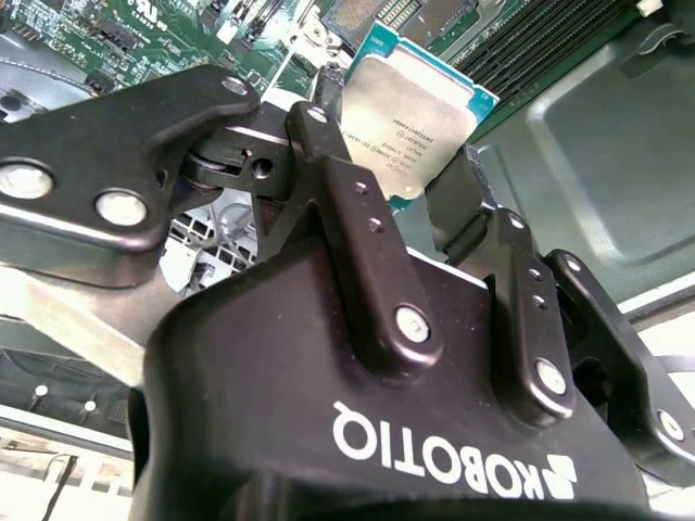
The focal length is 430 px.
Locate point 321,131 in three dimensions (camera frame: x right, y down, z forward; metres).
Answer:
(-0.006, -0.029, 0.098)

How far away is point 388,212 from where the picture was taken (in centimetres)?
8.0

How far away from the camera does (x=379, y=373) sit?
60mm

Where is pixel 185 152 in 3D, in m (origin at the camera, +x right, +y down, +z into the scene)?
(-0.032, -0.022, 0.087)

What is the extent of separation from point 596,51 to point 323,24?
5.72 inches

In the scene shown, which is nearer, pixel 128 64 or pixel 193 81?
pixel 193 81

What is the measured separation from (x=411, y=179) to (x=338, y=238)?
0.259 ft

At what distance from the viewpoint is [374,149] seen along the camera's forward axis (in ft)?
0.44

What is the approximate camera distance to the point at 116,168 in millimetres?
63

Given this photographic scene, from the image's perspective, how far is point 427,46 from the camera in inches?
8.82

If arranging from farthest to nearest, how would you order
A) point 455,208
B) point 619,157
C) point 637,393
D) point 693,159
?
point 619,157, point 693,159, point 455,208, point 637,393

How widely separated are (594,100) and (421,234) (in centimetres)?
11.6

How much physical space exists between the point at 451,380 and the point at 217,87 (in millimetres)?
76

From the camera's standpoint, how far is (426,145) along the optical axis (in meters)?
0.14

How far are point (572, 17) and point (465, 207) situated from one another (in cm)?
15.7

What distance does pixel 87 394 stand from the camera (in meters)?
0.28

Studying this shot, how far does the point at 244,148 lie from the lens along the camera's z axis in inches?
3.79

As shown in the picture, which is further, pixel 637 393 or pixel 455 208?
pixel 455 208

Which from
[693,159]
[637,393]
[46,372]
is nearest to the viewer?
[637,393]

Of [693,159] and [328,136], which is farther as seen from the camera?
[693,159]

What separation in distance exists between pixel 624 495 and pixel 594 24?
22.9cm

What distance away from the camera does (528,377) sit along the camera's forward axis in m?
0.07

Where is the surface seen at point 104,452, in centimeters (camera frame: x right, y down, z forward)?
(-14.5, 11.5, 25.6)
